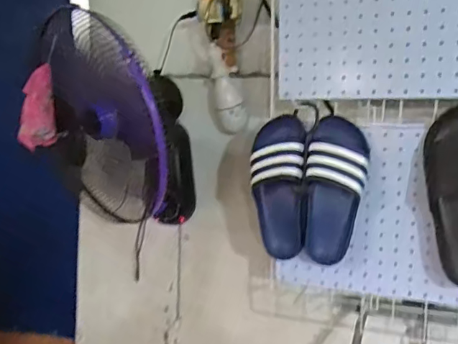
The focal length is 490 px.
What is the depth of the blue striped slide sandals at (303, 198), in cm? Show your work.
Edge pixels: (331, 113), (330, 264)
True size ≈ 26.3 cm
Size in pixels = sqrt((331 - 330)^2 + (264 - 113)^2) = 151 px
Distance = focal length * true size / size in pixels = 490 * 26.3 / 151 = 85.3 cm
